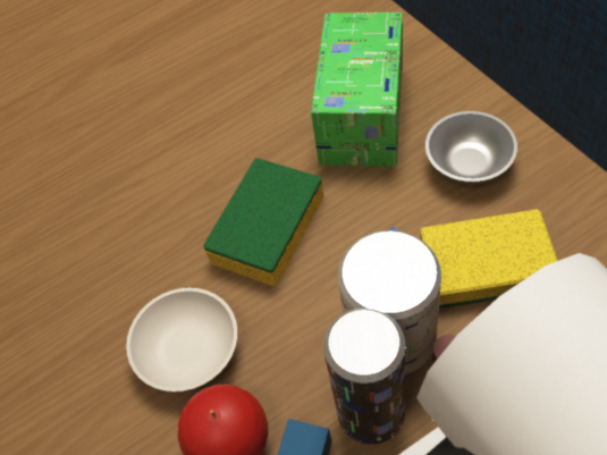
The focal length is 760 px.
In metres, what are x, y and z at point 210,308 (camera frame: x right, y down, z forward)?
(-0.080, 0.069, 0.656)

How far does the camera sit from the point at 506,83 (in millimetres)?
1273

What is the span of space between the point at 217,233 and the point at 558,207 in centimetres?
30.7

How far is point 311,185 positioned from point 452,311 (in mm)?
168

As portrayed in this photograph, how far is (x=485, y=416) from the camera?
0.27 m

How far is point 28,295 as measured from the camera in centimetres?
70.1

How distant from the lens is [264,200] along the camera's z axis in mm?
693

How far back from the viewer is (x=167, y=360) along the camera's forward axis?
0.65 meters

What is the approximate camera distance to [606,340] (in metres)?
0.26

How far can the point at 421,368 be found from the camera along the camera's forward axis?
2.037 feet

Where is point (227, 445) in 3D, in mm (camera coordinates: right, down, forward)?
(-54, 156, 544)

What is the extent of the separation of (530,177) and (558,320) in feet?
1.53

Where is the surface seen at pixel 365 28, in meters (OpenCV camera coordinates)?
(0.060, -0.190, 0.734)

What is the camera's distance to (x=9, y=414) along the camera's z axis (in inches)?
25.11

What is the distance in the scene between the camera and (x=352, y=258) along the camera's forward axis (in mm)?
557
